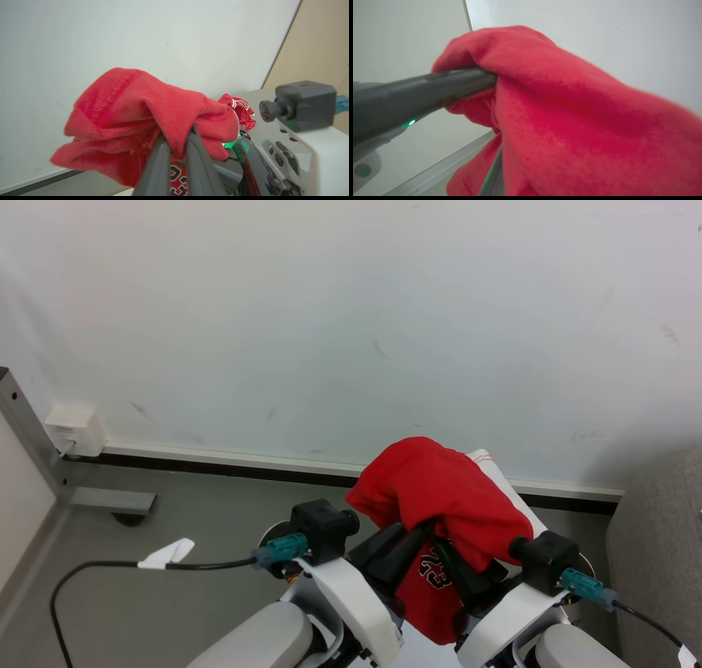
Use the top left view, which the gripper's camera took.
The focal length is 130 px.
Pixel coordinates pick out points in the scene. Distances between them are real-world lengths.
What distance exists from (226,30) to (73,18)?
0.735 m

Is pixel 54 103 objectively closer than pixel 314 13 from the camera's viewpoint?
Yes

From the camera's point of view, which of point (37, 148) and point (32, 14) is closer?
point (32, 14)

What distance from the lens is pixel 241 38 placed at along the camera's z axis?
2.874ft

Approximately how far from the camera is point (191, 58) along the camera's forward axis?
0.705m

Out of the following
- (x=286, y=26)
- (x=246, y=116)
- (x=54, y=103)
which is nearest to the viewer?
(x=54, y=103)

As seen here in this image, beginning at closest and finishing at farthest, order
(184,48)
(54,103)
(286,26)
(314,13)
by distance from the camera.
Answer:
(54,103)
(184,48)
(314,13)
(286,26)

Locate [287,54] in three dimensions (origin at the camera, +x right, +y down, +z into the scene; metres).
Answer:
(1.103, -0.484, 1.251)

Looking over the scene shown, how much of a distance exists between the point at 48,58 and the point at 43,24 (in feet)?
0.294

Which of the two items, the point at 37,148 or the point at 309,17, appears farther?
the point at 309,17

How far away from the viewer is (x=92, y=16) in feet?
1.261

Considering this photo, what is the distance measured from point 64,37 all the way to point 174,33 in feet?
1.313

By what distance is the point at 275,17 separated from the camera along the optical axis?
102.6 cm

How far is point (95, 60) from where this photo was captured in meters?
0.443

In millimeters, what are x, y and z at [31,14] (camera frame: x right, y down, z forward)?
(-360, -228, 306)

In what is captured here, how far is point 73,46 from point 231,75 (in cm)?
98.1

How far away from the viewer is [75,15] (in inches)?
14.21

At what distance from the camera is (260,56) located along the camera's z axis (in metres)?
1.185

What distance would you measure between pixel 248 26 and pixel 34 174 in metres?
1.356

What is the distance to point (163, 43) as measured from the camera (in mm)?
568

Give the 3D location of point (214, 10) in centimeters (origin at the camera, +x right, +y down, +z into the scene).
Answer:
(19.6, -46.3, 64.2)

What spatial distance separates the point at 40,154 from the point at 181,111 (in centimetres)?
64.9

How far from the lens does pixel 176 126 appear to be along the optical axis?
0.260 ft
